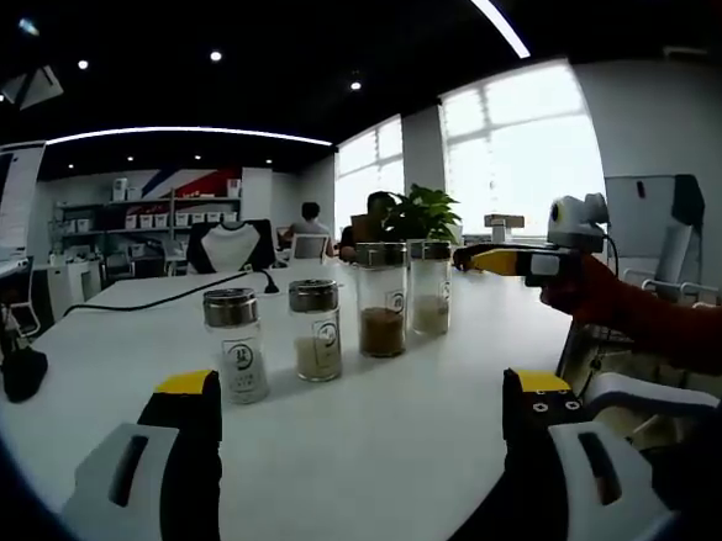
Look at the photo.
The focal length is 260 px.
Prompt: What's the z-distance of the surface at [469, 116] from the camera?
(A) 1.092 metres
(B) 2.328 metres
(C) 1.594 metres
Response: (B) 2.328 metres

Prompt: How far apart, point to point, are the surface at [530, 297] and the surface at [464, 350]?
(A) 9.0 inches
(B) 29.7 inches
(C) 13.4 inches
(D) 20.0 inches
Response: (C) 13.4 inches

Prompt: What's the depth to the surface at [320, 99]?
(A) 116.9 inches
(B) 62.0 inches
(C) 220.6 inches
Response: (A) 116.9 inches

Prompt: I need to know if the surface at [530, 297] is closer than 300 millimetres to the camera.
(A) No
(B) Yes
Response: (A) No

